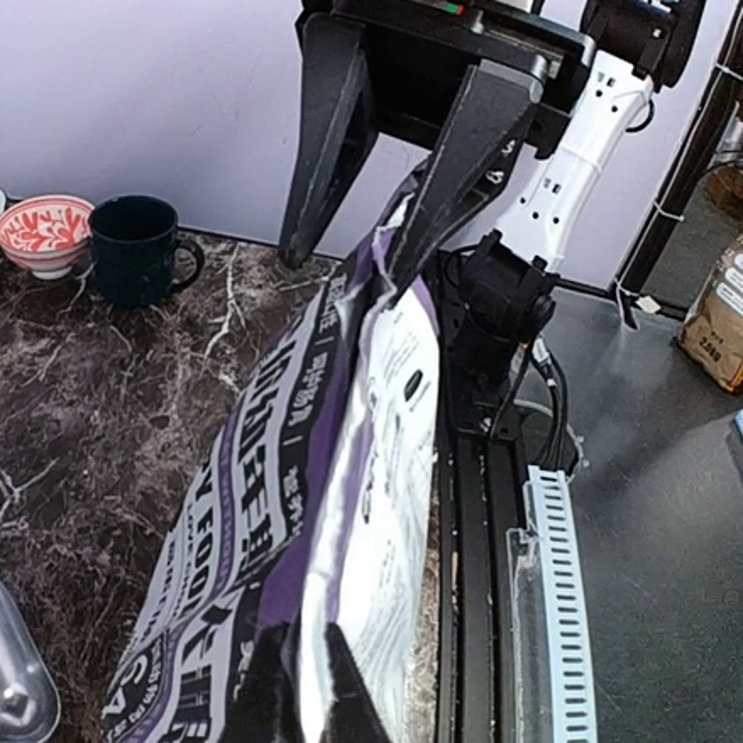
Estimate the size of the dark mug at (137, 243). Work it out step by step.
Real size: about 11.7 cm
Opposite edges: (115, 199), (165, 299)
Size in pixels = sqrt((165 - 115)^2 + (299 - 199)^2) = 112 px
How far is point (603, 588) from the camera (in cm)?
40.4
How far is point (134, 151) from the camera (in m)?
0.715
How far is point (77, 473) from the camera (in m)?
0.427
